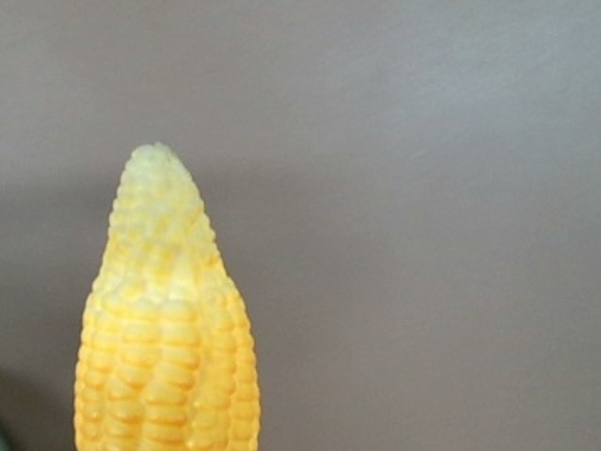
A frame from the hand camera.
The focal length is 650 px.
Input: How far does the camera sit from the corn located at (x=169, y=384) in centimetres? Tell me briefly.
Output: About 12.8 centimeters.
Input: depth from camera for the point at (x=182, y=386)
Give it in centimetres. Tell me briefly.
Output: 12.9 centimeters or so.
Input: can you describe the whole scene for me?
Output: a yellow ear of corn with a paler tip pokes up from the bottom edge, left of center. behind it is a plain greyish-brown surface with a soft lighter patch toward the upper right. there's also a bit of something dark in the bottom left corner.
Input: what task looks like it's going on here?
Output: unclear, maybe approaching an ear of corn
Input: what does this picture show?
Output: it shows the top part of a yellow corn cob against a plain greyish-brown background.
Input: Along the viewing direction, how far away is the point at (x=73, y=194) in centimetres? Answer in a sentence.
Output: Its depth is about 40.5 centimeters.
